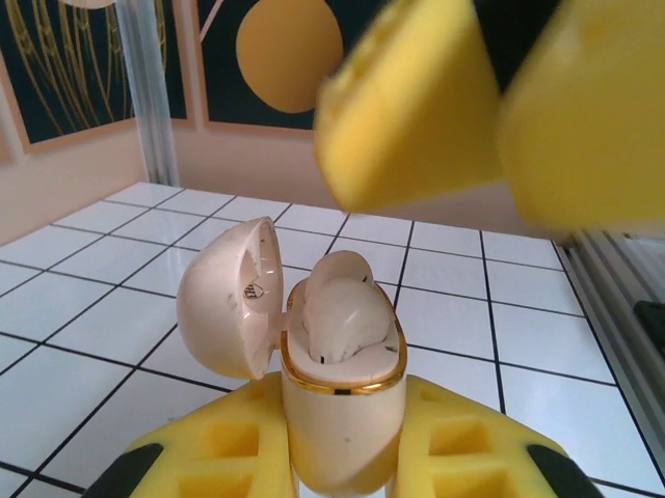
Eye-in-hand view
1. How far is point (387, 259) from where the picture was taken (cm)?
Approximately 52.7 cm.
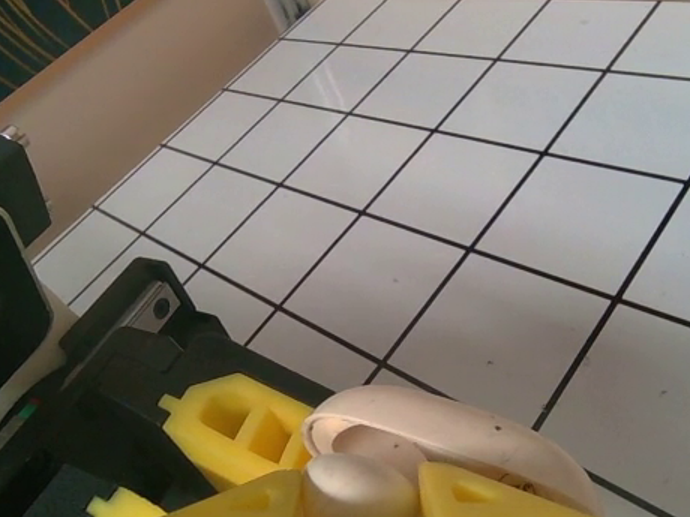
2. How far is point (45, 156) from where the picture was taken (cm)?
Approximately 64.6 cm.
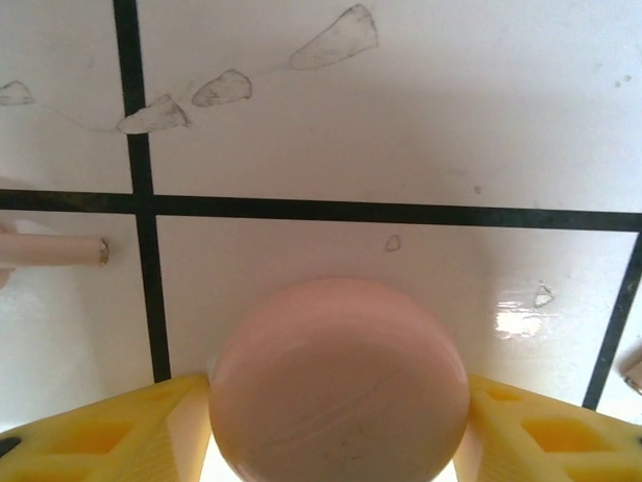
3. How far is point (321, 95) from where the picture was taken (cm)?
Approximately 7.2 cm.
